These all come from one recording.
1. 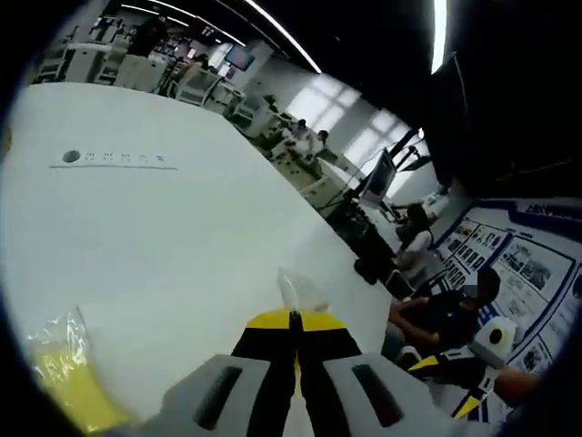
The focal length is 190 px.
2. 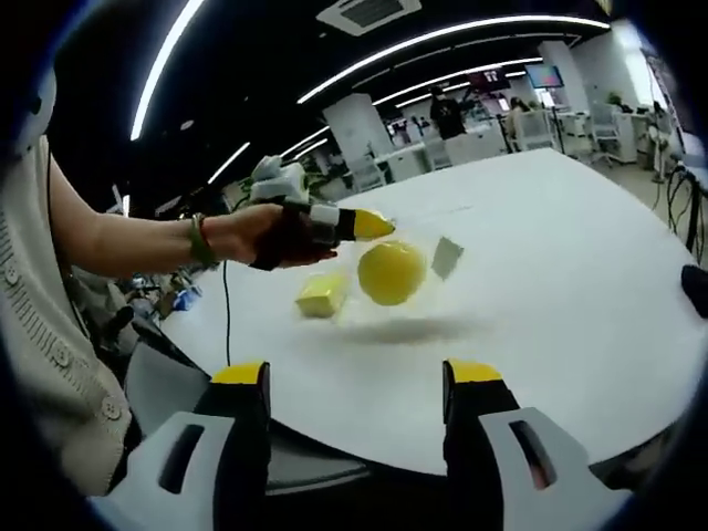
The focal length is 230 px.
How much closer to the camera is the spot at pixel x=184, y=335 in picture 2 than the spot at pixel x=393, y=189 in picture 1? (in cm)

334 cm

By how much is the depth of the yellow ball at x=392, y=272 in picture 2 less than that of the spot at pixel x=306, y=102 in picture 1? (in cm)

438 cm

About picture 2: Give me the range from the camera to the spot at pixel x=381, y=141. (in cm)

504 cm

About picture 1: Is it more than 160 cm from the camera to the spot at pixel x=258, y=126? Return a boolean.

true

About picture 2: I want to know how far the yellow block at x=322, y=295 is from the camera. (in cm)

40 cm

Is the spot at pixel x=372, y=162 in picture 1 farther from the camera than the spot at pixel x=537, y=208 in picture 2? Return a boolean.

true

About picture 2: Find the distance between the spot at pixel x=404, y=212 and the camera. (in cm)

72 cm

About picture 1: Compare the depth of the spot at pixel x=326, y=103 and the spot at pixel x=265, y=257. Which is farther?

the spot at pixel x=326, y=103

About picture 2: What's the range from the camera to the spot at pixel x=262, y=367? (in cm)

9 cm

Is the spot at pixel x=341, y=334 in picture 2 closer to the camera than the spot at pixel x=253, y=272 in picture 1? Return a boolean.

false

